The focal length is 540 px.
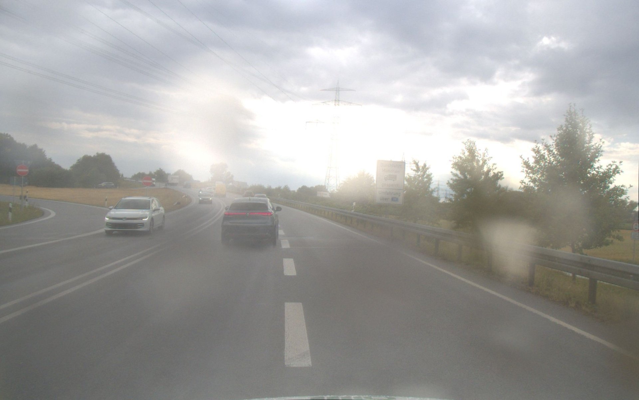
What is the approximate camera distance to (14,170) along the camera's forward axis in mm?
37554

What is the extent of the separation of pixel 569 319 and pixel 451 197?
2237cm

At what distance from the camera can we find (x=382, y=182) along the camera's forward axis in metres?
29.4

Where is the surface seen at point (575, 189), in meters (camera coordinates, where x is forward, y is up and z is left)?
(17.53, 0.24, -8.17)

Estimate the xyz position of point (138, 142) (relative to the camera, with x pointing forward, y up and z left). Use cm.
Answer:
(4142, 399, 1438)

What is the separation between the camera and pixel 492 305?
8007mm

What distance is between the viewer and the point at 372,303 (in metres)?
8.04

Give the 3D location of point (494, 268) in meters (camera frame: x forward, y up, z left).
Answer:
(12.22, -1.55, -3.85)

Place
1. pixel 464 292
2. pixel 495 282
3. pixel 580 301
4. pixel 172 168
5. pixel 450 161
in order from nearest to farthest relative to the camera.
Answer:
pixel 580 301 < pixel 464 292 < pixel 495 282 < pixel 450 161 < pixel 172 168

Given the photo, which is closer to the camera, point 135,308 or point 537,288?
point 135,308

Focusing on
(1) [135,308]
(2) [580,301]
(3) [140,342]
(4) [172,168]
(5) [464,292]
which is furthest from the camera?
(4) [172,168]

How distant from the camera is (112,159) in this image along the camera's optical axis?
134 feet

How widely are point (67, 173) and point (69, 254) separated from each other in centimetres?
2749

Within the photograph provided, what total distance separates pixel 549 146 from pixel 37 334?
1601 cm

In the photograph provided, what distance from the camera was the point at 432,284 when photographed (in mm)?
10084

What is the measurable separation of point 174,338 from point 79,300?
119 inches

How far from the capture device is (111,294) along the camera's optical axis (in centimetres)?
883

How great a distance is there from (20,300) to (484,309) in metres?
6.90

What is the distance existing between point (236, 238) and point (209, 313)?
8.93 metres

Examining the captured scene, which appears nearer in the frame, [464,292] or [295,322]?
[295,322]

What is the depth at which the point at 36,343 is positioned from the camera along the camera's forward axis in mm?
5630

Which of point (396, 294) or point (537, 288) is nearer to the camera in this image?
point (396, 294)

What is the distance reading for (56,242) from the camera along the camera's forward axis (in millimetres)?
17948
